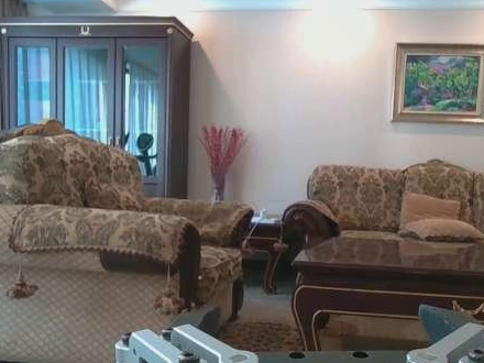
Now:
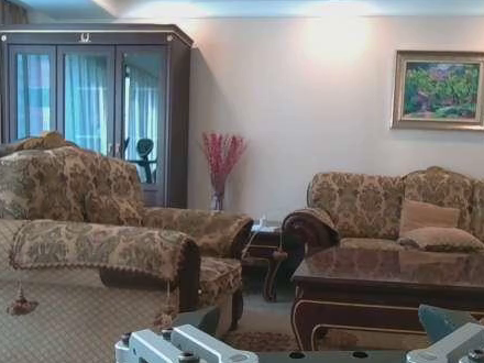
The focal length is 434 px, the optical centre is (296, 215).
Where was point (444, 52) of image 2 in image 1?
[445, 45]
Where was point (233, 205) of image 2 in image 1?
[234, 198]
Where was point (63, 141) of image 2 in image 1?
[63, 129]
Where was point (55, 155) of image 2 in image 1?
[55, 142]
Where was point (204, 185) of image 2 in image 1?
[204, 178]
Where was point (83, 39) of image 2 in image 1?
[83, 31]
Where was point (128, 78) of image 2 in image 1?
[128, 74]
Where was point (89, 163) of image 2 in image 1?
[89, 151]
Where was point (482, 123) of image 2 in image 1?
[482, 116]
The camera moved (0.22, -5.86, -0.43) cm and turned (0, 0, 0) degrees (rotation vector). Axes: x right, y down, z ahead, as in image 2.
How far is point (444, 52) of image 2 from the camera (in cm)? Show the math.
Same point in image 1: (445, 45)
Lens distortion: small
Without the rotation = (445, 45) rotated by (0, 0, 0) degrees = (445, 45)
Parallax in y = 45 - 52 = -7 px, too small to triangulate
Estimated depth ≈ 359.4 cm
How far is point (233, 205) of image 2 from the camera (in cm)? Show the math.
Same point in image 1: (234, 198)
Lens distortion: small
Without the rotation = (234, 198) rotated by (0, 0, 0) degrees = (234, 198)
Parallax in y = 198 - 205 = -7 px, too small to triangulate
Estimated depth ≈ 386.7 cm
